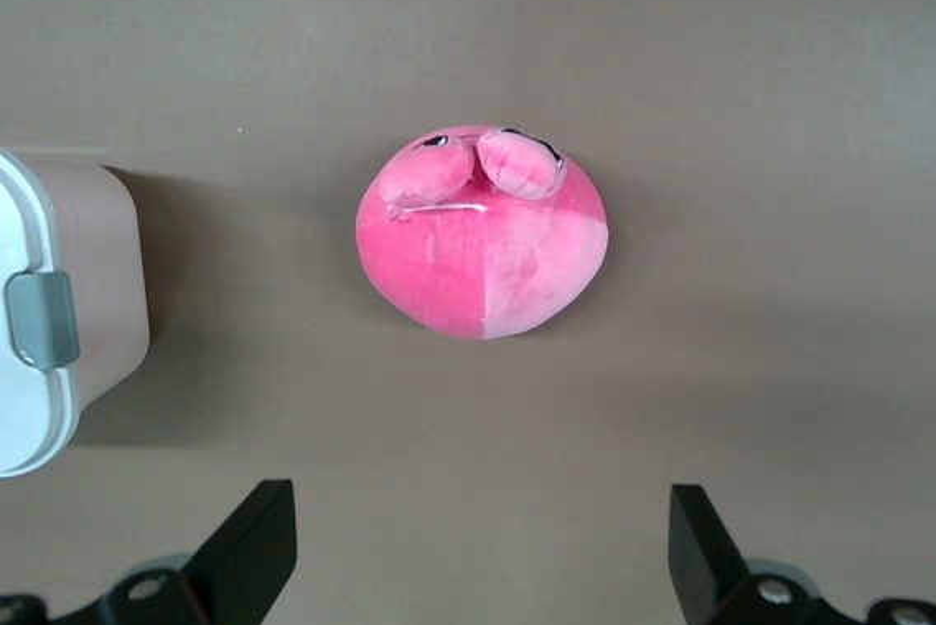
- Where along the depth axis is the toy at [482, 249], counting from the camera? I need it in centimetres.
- Around 40.5cm.
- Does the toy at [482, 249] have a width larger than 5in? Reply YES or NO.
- YES
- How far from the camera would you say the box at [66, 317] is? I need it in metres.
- About 0.414m from the camera.
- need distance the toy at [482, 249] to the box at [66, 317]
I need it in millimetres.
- They're about 277mm apart.
